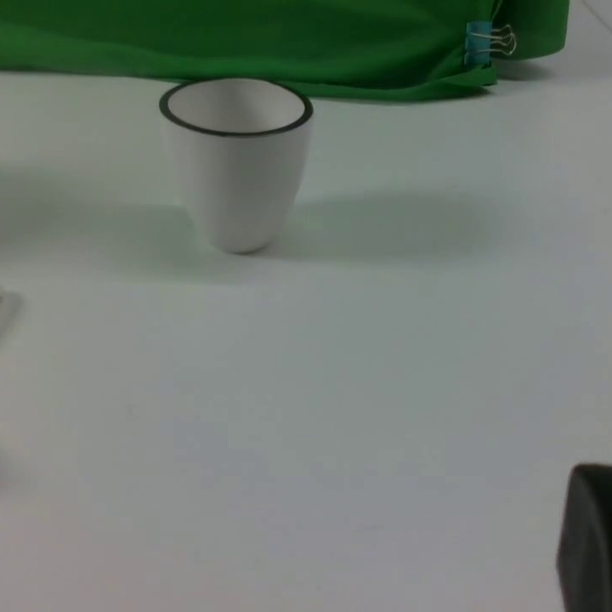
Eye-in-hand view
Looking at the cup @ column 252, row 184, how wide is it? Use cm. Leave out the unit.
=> 6.9
